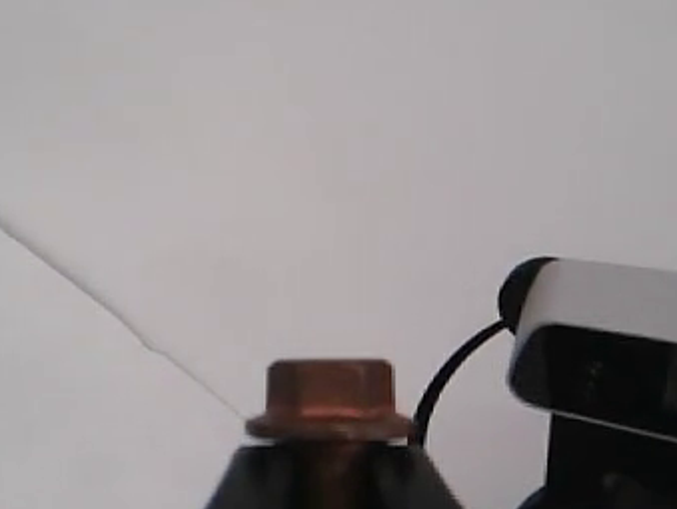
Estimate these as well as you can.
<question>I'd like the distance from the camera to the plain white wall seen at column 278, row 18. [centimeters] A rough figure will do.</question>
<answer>About 62 cm from the camera.</answer>
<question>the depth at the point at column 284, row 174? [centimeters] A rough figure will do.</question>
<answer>It's roughly 66 cm from the lens.</answer>
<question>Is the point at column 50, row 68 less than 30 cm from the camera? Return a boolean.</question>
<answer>False</answer>
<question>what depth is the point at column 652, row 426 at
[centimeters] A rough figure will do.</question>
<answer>Somewhere near 18 cm.</answer>
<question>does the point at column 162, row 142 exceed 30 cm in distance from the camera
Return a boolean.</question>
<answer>True</answer>
